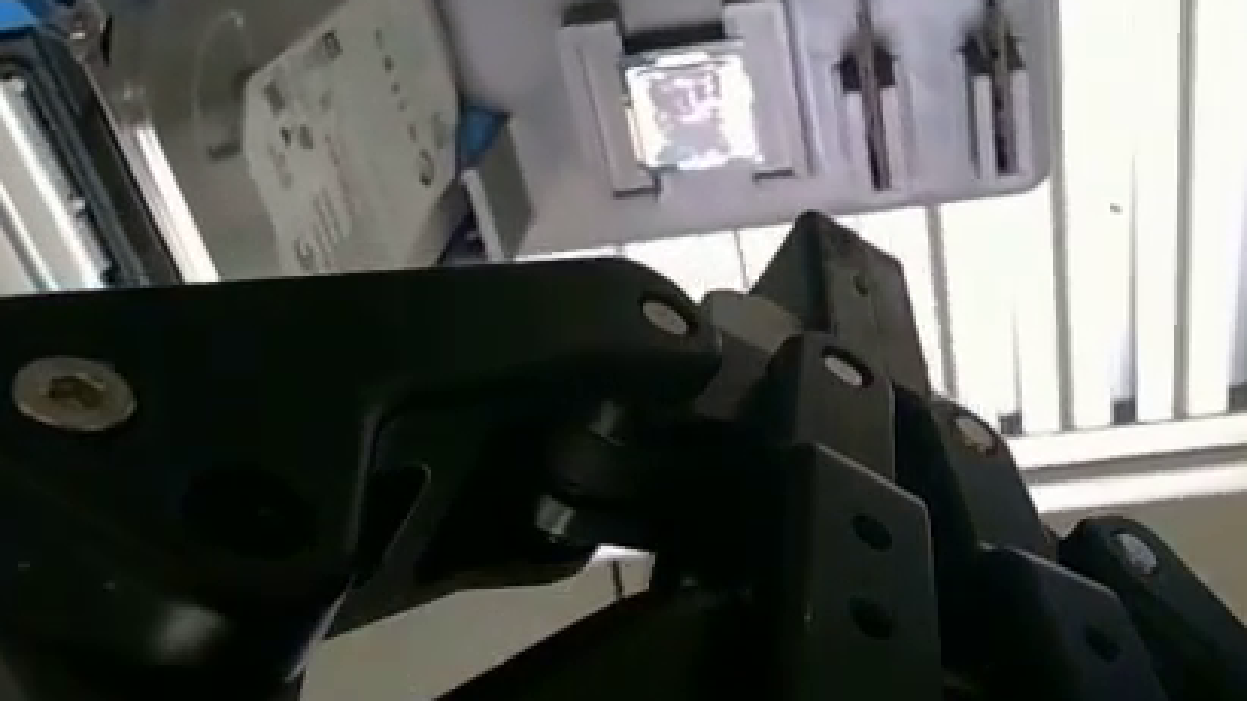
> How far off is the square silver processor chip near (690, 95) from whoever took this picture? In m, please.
0.341 m
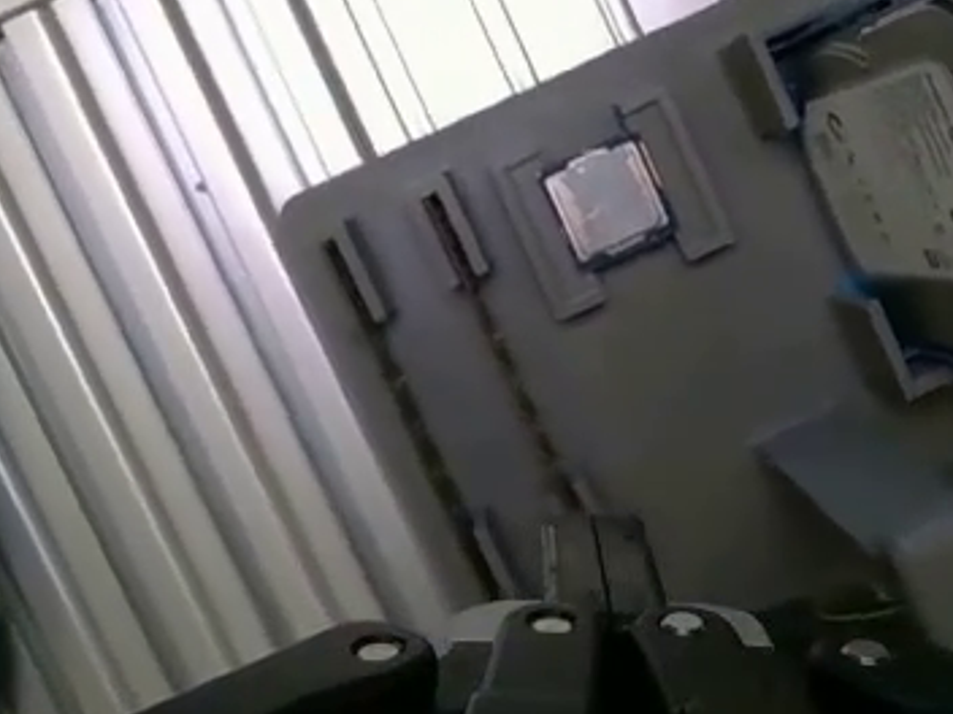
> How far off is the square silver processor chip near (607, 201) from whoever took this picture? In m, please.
0.350 m
